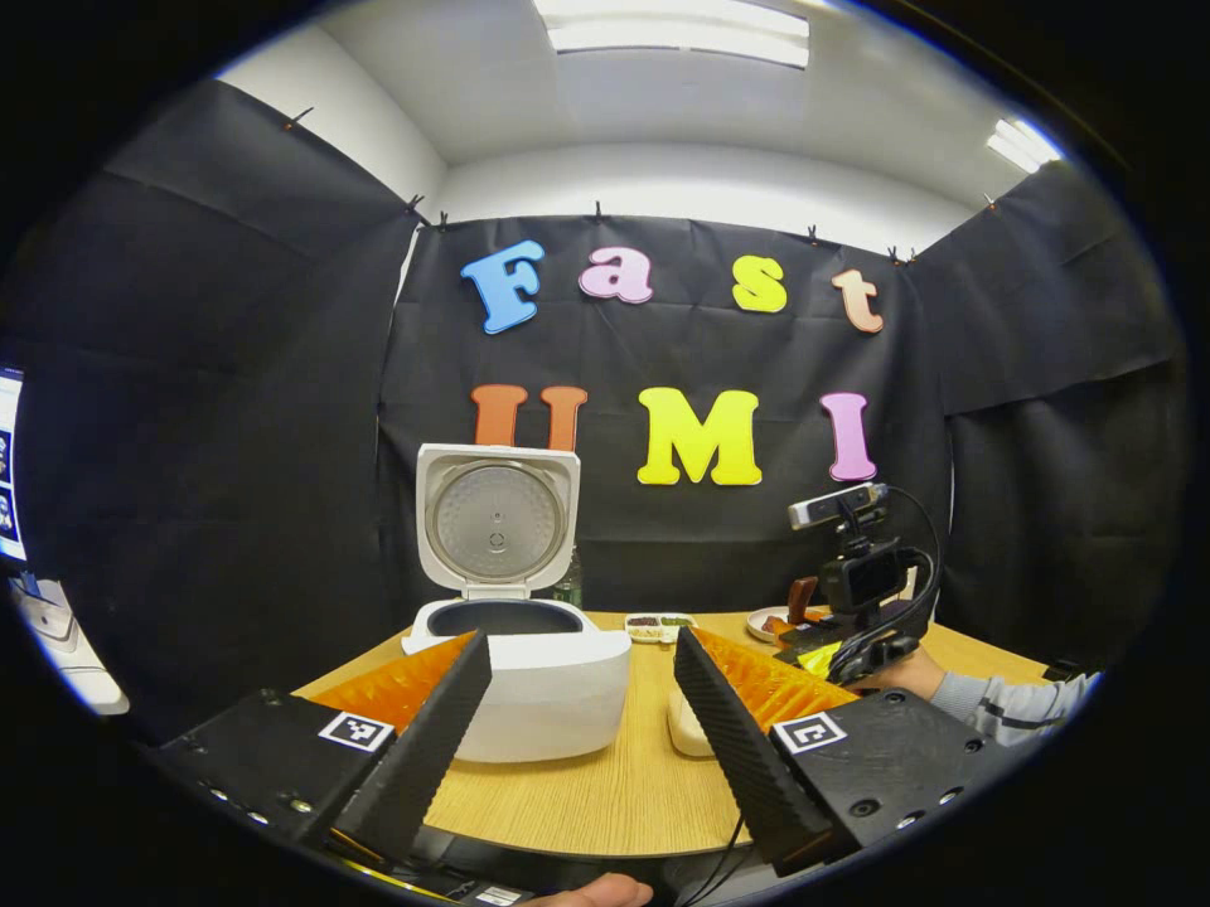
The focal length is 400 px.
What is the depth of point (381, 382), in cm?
117.6
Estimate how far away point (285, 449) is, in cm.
77.3
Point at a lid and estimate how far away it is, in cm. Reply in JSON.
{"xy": [497, 493], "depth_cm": 53.2}
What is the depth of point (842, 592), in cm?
24.9
